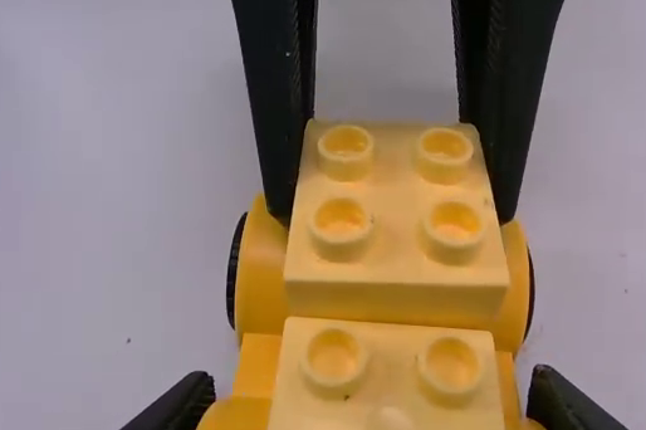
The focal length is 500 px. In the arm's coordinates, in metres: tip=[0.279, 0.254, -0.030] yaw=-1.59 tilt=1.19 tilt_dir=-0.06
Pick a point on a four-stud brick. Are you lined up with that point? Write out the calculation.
Four-stud brick: pixel (396, 270)
Going straight down, the gripper lands at: (368, 397)
Error right in the image ≈ 0.001 m
Error up in the image ≈ 0.005 m
Image right, in the arm's axes = (cos(yaw), sin(yaw)) = (cos(-1.59), sin(-1.59)) = (-0.019, -1.000)
Image up, in the arm's axes = (-sin(yaw), cos(yaw)) = (1.000, -0.019)
Move = error right * image right + error up * image up = 0.001 * (-0.019, -1.000) + 0.005 * (1.000, -0.019) = (0.005, -0.001) m
Target = tip + move = (0.279, 0.254) + (0.005, -0.001) = (0.284, 0.253) m
Length of the move = sqrt(0.005^2 + (-0.001)^2) = 0.005 m
Lined up (within 0.02 m)? 0.005 < 0.02, so yes
